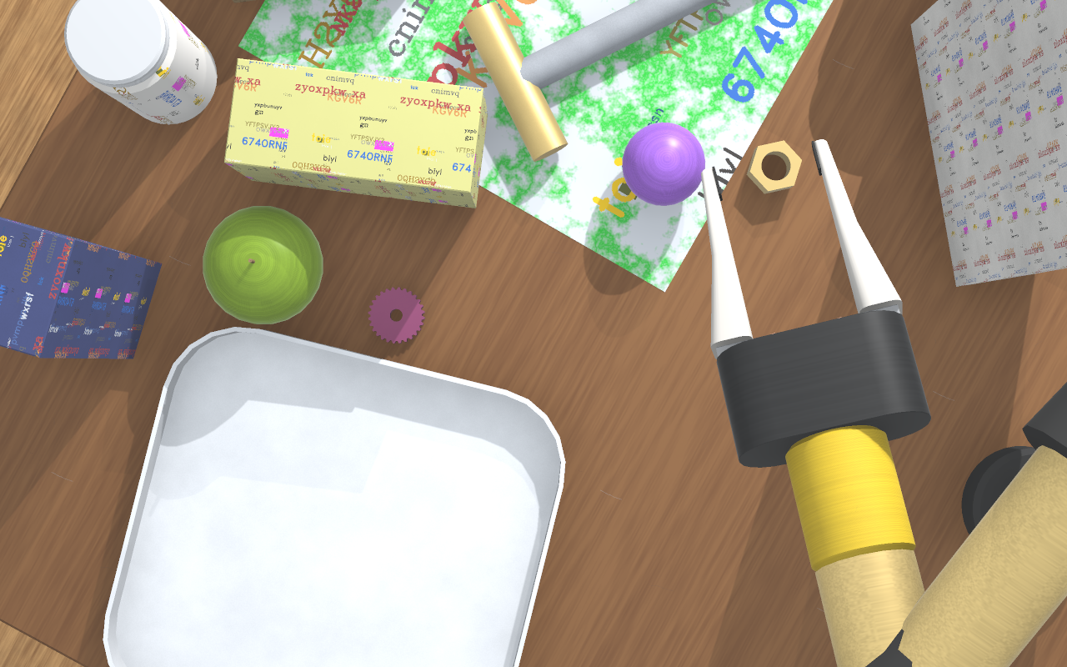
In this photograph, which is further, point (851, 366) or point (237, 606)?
point (237, 606)

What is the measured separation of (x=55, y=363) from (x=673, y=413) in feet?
1.426

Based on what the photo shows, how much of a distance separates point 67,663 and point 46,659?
2.8 cm

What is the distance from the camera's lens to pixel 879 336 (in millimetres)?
742

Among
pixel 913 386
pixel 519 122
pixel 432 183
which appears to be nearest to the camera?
pixel 913 386

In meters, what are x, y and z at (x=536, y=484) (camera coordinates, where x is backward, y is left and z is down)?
(-1.060, -0.002, 0.106)

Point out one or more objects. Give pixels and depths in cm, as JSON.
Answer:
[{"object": "nut", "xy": [786, 156], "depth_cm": 105.2}, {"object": "box", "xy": [70, 295], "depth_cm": 88.4}]

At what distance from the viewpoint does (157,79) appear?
0.942 meters

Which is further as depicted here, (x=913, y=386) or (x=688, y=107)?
(x=688, y=107)

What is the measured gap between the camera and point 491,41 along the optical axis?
1.042m

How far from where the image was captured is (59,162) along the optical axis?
106.7cm

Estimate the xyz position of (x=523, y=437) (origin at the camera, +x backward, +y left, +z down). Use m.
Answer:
(-1.060, 0.007, 0.073)

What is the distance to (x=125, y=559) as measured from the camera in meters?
1.042

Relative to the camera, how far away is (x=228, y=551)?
1059mm

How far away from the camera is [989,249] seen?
3.200 feet

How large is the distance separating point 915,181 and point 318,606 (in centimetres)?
51.4

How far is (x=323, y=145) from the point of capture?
969mm

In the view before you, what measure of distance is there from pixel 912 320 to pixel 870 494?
372 mm
